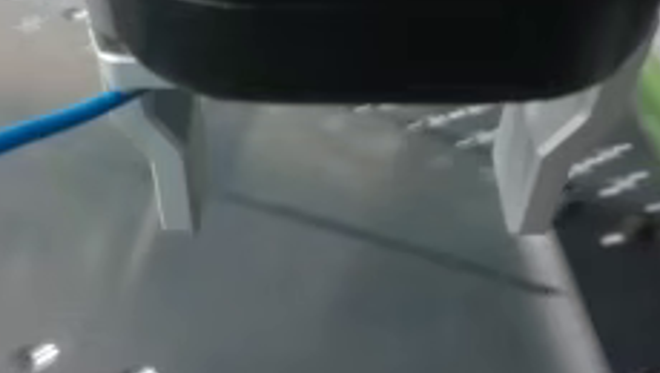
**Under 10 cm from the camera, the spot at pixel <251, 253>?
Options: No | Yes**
No

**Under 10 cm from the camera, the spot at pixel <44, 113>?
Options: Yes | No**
No

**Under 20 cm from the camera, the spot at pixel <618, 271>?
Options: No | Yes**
No

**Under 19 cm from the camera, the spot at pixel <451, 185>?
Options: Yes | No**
No

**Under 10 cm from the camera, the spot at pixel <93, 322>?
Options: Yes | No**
No

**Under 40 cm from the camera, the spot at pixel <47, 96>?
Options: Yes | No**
Yes

